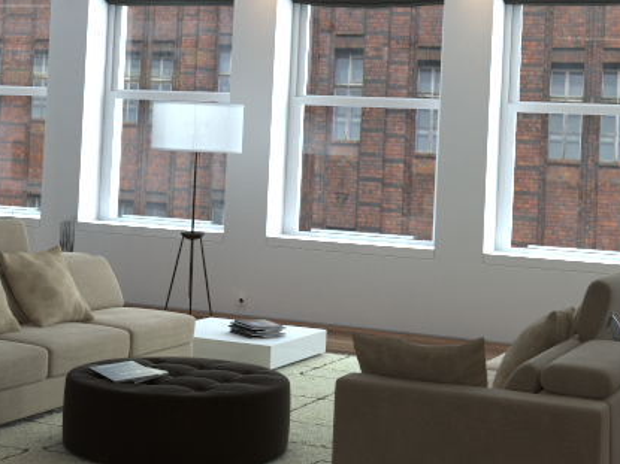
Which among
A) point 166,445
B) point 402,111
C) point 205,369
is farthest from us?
point 402,111

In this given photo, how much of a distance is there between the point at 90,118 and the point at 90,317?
436 centimetres

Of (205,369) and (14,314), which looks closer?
(205,369)

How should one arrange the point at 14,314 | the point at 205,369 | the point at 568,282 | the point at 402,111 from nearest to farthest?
the point at 205,369, the point at 14,314, the point at 568,282, the point at 402,111

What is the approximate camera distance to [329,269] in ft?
35.2

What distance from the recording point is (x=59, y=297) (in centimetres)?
744

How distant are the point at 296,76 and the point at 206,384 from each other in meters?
5.48

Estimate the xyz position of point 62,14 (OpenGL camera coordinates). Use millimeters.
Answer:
(-2208, 1938, -11651)

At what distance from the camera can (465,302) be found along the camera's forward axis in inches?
406

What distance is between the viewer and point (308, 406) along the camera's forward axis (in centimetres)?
739

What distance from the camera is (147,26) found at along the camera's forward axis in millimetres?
11736

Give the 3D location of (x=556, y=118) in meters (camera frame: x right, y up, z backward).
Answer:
(1.92, 0.88, -10.29)

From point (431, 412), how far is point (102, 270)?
3.82 meters

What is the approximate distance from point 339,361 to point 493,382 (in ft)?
10.8

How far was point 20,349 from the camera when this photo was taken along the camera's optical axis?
21.8 feet

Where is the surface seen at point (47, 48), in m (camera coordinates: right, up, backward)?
(-2.44, 1.70, -12.16)

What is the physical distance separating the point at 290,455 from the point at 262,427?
33cm

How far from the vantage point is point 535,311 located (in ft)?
33.1

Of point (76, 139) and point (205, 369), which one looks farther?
point (76, 139)

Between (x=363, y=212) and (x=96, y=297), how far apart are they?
11.1 feet

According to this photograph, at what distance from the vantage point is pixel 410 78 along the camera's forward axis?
1078 cm

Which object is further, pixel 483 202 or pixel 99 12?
pixel 99 12

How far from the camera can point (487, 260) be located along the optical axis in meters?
10.2
